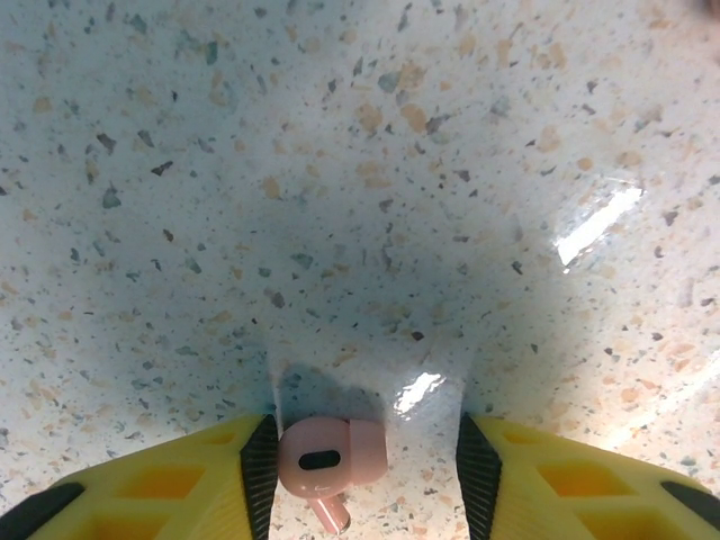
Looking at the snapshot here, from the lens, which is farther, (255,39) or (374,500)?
(374,500)

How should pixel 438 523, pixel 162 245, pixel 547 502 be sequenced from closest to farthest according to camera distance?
pixel 547 502 < pixel 162 245 < pixel 438 523

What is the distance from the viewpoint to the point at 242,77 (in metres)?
0.07

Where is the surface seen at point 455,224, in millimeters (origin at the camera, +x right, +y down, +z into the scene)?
(16, -8, 74)

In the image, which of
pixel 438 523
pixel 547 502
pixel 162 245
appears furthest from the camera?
pixel 438 523

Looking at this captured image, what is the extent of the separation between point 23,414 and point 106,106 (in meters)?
0.07

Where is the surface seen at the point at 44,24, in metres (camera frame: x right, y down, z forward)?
(-0.049, -0.039, 0.068)

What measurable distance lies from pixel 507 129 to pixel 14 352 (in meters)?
0.11

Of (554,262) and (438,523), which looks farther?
(438,523)

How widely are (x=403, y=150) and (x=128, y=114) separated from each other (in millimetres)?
45

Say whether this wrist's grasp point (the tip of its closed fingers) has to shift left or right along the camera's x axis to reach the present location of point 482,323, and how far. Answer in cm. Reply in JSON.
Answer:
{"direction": "right", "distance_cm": 2.1}

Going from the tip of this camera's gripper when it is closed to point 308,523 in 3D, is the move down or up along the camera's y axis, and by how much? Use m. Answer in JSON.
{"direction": "down", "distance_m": 0.026}

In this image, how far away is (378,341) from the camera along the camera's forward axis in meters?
0.08

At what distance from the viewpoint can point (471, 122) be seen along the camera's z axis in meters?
0.07

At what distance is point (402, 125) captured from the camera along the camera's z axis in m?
0.07

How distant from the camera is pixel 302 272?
80 mm

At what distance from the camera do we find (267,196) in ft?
0.25

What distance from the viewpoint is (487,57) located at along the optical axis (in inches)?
2.51

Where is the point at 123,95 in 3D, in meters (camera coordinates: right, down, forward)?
(-0.039, -0.029, 0.071)

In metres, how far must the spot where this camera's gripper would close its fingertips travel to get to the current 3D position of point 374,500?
0.02

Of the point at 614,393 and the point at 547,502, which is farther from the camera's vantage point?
the point at 614,393

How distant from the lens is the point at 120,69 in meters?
0.07

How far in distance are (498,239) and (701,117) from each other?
1.32 inches

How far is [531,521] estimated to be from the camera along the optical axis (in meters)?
0.06

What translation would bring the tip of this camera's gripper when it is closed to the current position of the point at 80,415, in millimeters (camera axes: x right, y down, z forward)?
(-65, -3, 5)

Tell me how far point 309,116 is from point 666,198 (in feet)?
0.19

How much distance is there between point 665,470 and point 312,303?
2.45 inches
